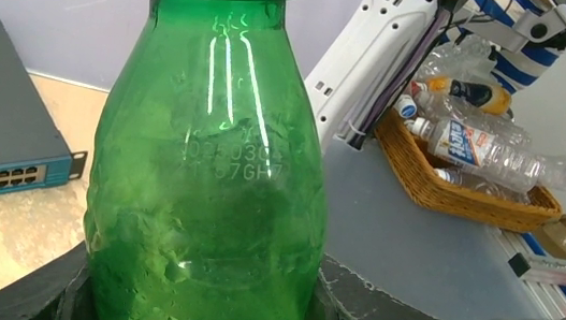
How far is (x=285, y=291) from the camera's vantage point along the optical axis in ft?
0.295

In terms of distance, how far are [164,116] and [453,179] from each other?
77.7cm

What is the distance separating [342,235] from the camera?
0.645 m

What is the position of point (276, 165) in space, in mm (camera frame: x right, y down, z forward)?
(-1, 1, 84)

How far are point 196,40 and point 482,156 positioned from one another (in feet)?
2.542

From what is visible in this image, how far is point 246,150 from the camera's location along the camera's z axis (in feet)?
0.268

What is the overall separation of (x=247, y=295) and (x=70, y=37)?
68.4cm

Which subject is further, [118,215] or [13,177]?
[13,177]

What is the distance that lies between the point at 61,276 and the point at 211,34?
0.187 feet

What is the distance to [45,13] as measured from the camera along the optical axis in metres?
0.626

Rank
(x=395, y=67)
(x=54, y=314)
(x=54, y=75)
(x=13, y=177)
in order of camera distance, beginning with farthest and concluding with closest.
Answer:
(x=395, y=67)
(x=54, y=75)
(x=13, y=177)
(x=54, y=314)

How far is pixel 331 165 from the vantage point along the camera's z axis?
76.5 centimetres

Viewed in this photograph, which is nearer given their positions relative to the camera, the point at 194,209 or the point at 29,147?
the point at 194,209

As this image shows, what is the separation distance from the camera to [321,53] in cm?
76.8

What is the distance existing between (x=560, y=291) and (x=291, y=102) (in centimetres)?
85.4

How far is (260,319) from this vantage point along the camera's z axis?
0.293 feet

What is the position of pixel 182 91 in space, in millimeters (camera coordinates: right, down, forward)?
(-18, -12, 79)

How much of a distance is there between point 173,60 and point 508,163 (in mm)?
792

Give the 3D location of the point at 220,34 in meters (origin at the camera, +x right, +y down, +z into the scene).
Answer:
(-0.011, -0.021, 0.078)

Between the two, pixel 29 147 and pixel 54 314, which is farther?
pixel 29 147

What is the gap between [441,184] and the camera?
756 millimetres

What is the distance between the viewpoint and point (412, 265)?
0.666 m

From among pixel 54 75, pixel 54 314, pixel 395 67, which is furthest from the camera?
pixel 395 67
